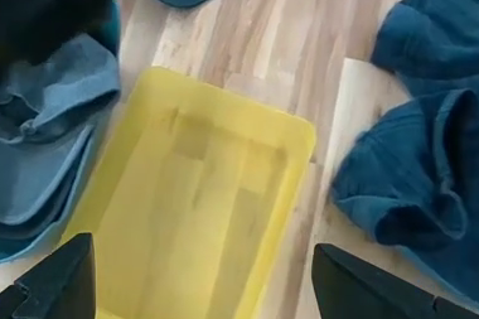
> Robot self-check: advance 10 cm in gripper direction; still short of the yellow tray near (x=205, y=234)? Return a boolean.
True
